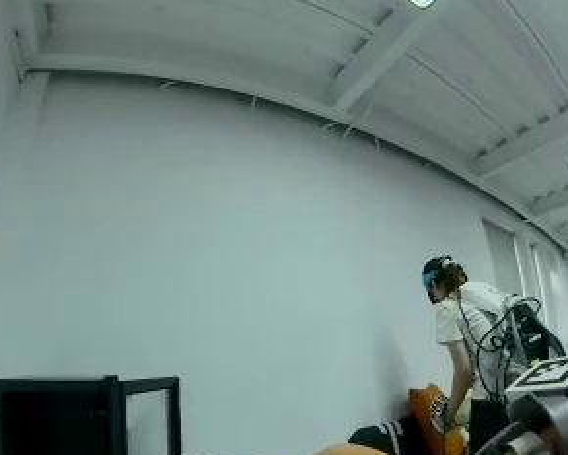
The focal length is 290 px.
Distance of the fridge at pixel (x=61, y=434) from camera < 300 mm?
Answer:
nope
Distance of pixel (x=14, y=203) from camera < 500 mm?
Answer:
nope
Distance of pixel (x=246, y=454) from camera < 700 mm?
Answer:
nope
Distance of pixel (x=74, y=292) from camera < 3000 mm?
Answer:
yep
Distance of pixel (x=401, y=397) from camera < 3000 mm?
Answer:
yep
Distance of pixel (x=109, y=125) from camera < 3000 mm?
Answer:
yep
